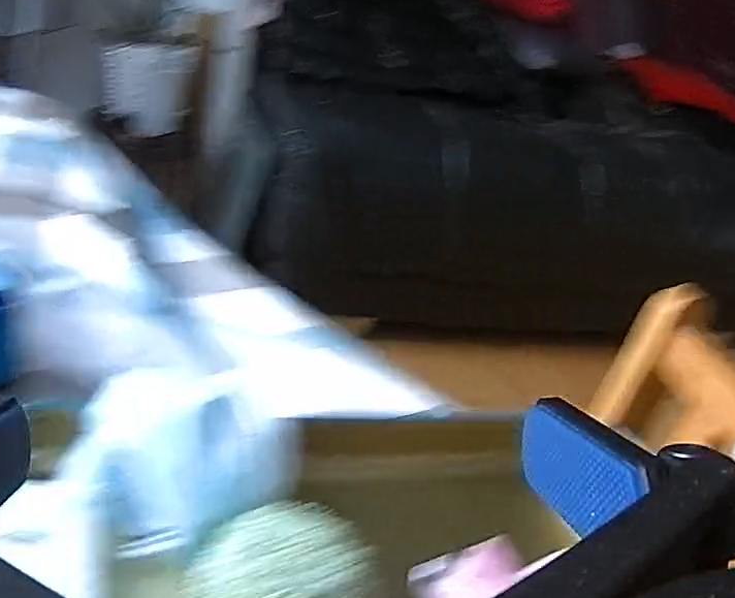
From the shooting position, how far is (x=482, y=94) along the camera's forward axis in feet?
4.347

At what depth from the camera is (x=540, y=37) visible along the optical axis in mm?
1551

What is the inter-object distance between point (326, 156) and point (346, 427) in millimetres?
745

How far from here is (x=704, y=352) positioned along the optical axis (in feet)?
1.268

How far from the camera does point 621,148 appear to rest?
49.83 inches

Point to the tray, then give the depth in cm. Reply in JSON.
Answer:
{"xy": [409, 454], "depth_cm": 36.5}

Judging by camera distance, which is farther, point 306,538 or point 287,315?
point 287,315

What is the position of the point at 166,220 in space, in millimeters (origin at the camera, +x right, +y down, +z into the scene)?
(-184, -71, 682)

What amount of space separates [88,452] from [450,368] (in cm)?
96.7

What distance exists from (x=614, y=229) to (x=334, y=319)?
1.573 ft

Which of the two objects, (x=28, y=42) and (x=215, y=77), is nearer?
(x=28, y=42)

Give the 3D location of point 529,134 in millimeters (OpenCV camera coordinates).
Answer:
(264, -259, 1196)

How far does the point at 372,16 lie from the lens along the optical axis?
1271 millimetres

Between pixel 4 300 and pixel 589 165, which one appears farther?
pixel 589 165

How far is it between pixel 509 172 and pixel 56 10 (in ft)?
2.335

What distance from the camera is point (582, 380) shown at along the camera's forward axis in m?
1.275

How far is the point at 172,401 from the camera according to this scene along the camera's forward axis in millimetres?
280

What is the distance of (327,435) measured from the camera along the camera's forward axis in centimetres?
35.1
